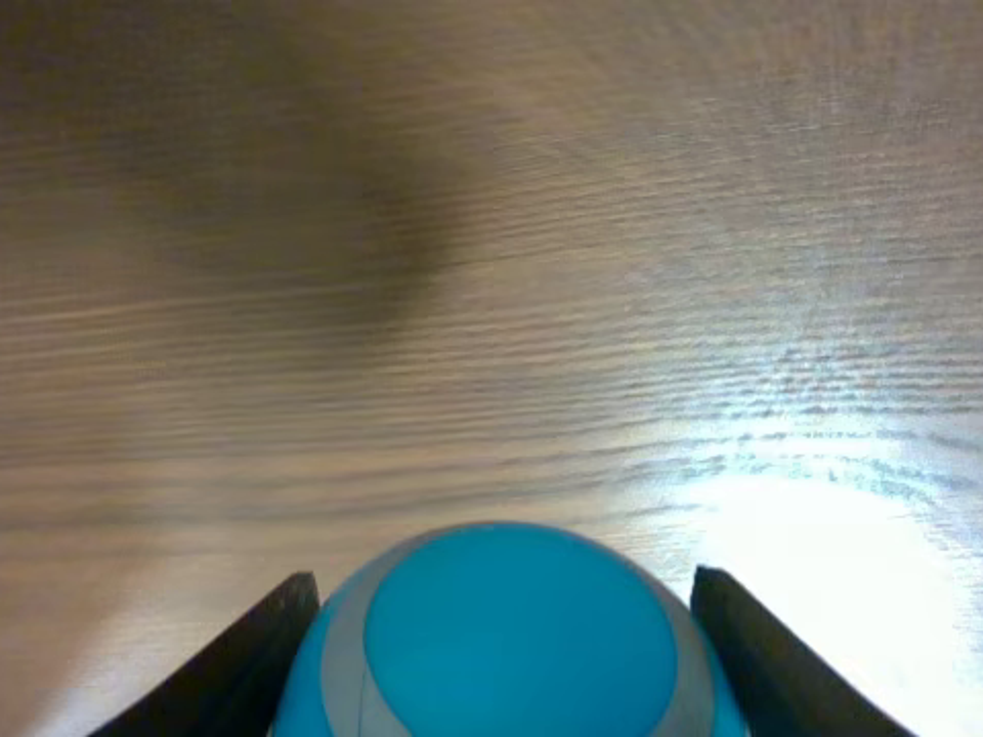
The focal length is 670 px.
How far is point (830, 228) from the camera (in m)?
0.139
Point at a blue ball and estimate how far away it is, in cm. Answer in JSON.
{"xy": [500, 631], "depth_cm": 6.7}
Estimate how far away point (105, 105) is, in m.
0.132
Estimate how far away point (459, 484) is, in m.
0.161
